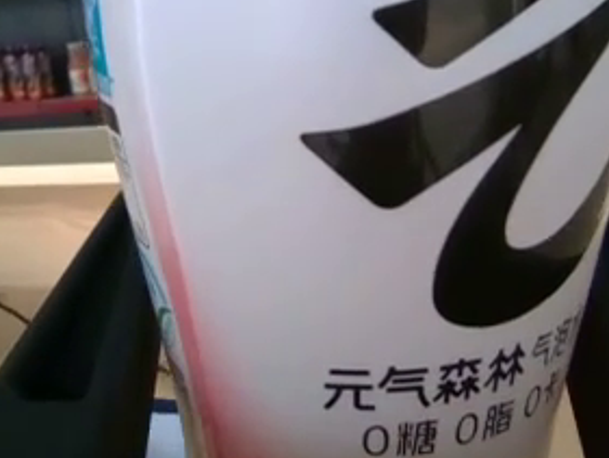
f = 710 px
Q: I'd like to know the distance between the surface at 490,24 and the surface at 568,200.
A: 2.3 cm
Q: Tell which is farther away: the surface at 37,291 or the surface at 490,24.
A: the surface at 37,291
Q: Is the surface at 313,348 less than 20 cm from the camera?
A: yes
Q: What's the range from the camera to the surface at 219,383?
A: 8.4 cm
Q: I'd like the distance from the camera to the surface at 128,354.
A: 8.8 cm
Q: For this image, determine the depth of the surface at 568,200.
A: 7.7 cm
Q: Taking depth into account, what's the distance between the surface at 128,354 and the surface at 313,348?
A: 2.5 cm
